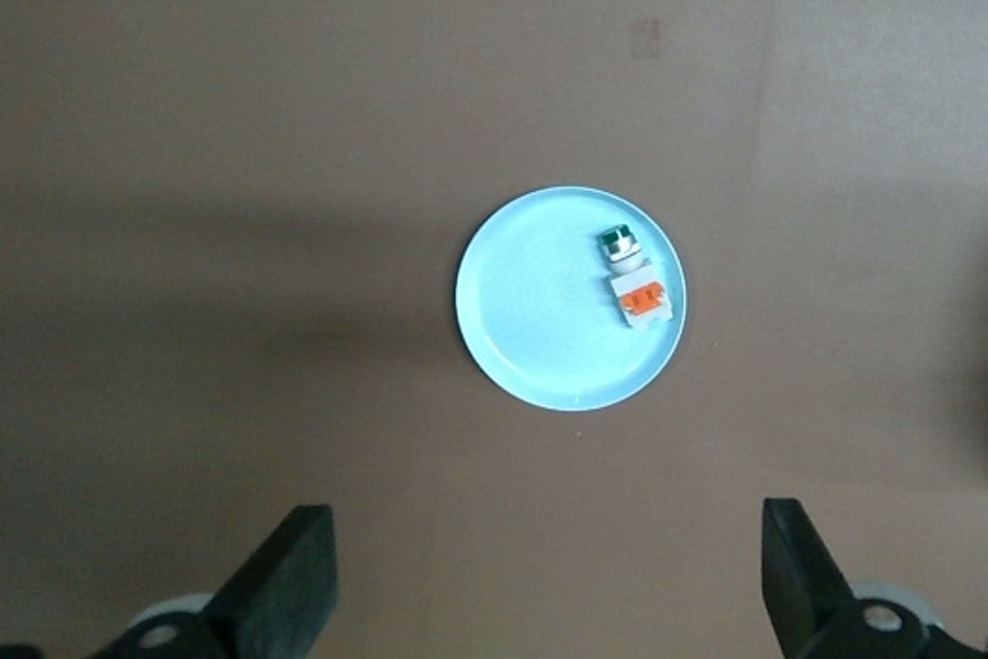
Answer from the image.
Tell me the along-axis distance from the gripper's tips to the blue plate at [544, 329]. Answer in a sentence.
The forward offset of the blue plate from the gripper's fingertips along the approach axis is 0.427 m.
How far should you strafe to line up with the blue plate? Answer in a sentence.
The horizontal offset in the image from the tool tip to the blue plate is 0.035 m to the left.
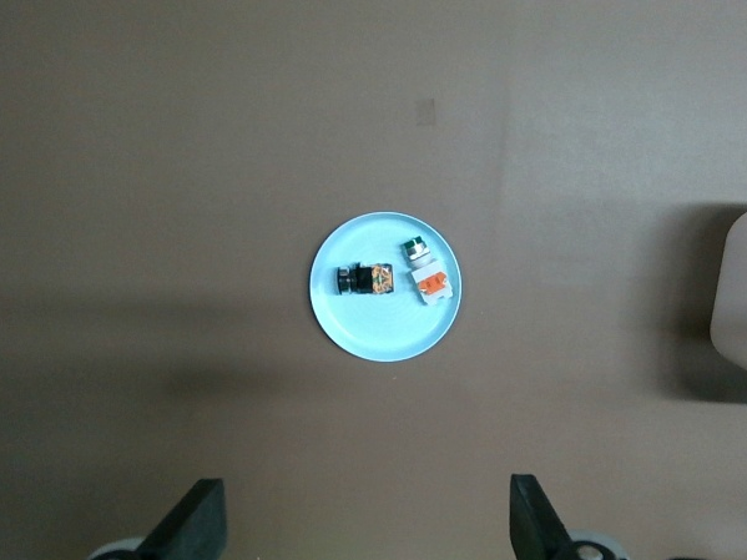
Tell me the along-axis distance from the gripper's tips to the blue plate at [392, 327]. Answer in a sentence.
The forward offset of the blue plate from the gripper's fingertips along the approach axis is 0.447 m.
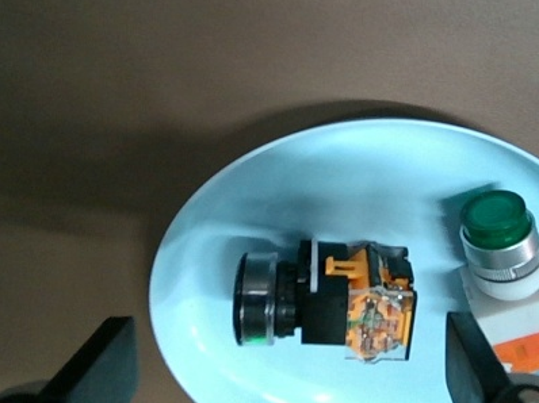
Tell me the along-axis distance from the gripper's tips to the plate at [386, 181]. Answer in a sentence.
The forward offset of the plate from the gripper's fingertips along the approach axis is 0.035 m.
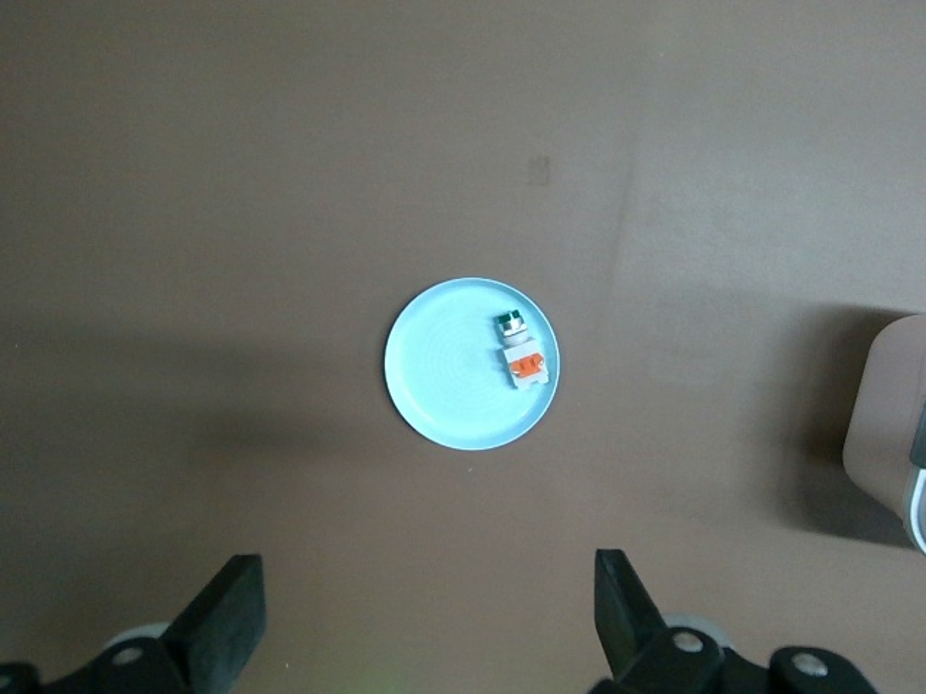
Tell me the along-axis distance from the gripper's tips to the blue plate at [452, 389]. Answer in a sentence.
The forward offset of the blue plate from the gripper's fingertips along the approach axis is 0.443 m.
